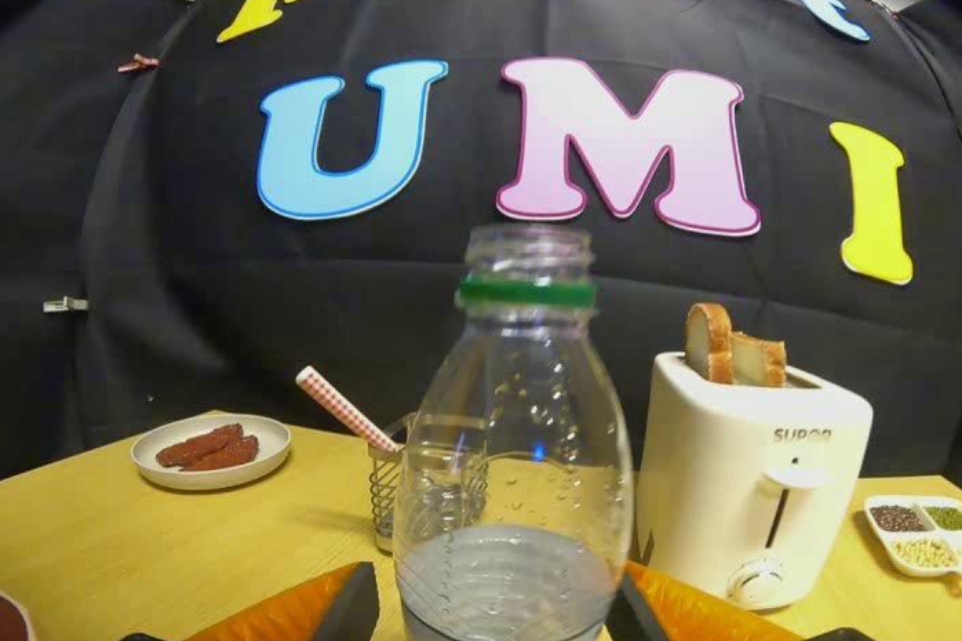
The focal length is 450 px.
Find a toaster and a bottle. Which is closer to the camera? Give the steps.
Toaster: at (753, 480), depth ≈ 20.7 cm
Bottle: at (510, 521), depth ≈ 9.4 cm
Compare the depths: 9.4 < 20.7
Answer: bottle
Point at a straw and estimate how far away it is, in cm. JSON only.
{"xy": [346, 410], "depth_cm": 28.2}
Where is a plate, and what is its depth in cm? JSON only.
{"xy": [177, 474], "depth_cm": 37.2}
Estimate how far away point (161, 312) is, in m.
0.73
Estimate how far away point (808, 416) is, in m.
0.20
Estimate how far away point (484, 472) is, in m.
0.10
